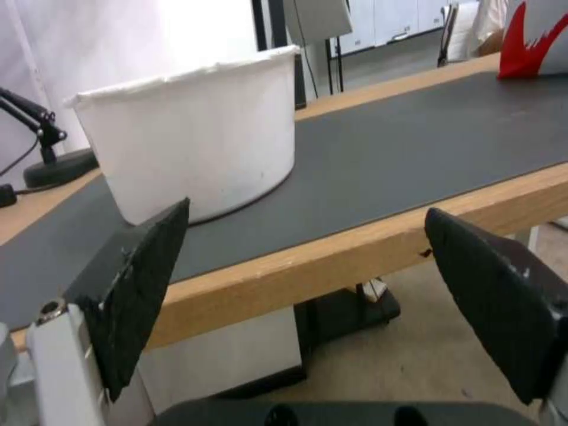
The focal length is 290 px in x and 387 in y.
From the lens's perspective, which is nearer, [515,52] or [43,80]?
[515,52]

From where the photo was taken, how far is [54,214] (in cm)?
37.3

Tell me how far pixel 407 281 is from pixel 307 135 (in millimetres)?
1156

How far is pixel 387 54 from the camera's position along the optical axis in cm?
301.2

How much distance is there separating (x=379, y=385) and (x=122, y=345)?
3.635ft

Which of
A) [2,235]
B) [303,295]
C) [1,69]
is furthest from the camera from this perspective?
[1,69]

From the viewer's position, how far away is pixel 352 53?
2.850 metres

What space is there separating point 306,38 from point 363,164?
6.051 ft

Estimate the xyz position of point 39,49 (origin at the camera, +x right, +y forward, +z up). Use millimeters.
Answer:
(-620, 721, 314)

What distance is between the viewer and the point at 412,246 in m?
0.208

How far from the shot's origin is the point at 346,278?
20.4cm

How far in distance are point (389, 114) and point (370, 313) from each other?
0.904 m

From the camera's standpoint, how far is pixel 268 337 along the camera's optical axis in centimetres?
106.0

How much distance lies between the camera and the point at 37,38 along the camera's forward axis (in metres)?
0.714

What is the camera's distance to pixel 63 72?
743 millimetres

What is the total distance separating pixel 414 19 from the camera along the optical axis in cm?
285.4

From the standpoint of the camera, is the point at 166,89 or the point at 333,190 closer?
the point at 166,89

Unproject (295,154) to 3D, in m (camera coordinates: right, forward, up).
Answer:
(0.016, 0.387, 0.061)

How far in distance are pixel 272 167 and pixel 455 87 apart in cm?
43.6

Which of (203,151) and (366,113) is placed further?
(366,113)

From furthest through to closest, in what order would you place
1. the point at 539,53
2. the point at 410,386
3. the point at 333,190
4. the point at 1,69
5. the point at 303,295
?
the point at 410,386, the point at 1,69, the point at 539,53, the point at 333,190, the point at 303,295

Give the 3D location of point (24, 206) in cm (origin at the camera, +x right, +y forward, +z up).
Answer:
(-41.1, 44.9, 0.9)

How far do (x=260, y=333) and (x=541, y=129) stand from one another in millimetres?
927
